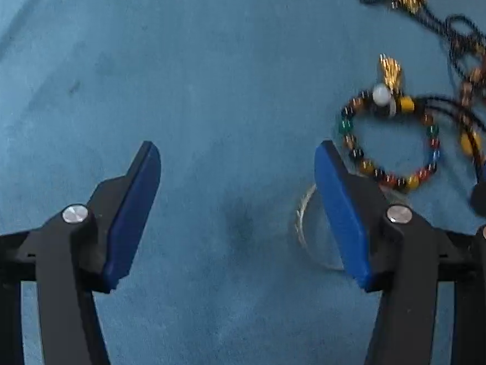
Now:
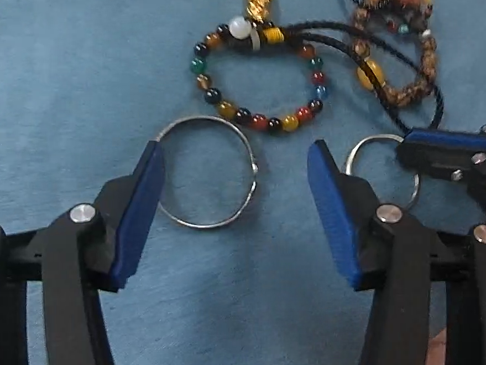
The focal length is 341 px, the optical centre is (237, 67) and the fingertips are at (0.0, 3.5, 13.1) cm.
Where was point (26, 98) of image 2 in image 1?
[178, 140]
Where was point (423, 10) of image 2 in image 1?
out of view
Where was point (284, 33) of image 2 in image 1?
[414, 103]
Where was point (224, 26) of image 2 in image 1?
[368, 92]
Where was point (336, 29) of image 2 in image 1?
[451, 102]
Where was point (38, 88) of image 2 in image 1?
[191, 131]
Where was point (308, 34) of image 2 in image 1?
[430, 105]
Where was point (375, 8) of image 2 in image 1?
[478, 84]
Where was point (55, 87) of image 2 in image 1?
[208, 132]
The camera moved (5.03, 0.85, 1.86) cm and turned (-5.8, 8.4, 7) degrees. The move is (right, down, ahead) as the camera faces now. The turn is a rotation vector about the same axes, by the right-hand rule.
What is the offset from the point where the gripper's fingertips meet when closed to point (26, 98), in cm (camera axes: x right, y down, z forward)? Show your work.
Same point in image 1: (178, 140)
Lens distortion: too large to triangulate
Depth by eye ~ 13.5 cm
Right of the camera ~ -9.8 cm
Down from the camera ~ 1.4 cm
Offset = (right, down, depth) - fingertips = (-9.8, 1.4, 13.5) - (0.0, 3.5, 13.1) = (-9.8, -2.1, 0.4) cm
Between the fingers? no
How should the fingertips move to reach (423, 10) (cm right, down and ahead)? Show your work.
Same point in image 1: out of view, so can't triangulate
Depth by eye ~ 20.0 cm
Right of the camera ~ 12.4 cm
Down from the camera ~ -3.8 cm
Offset = (right, down, depth) - fingertips = (12.4, -3.8, 20.0) - (0.0, 3.5, 13.1) = (12.4, -7.3, 6.9) cm
Between the fingers? no
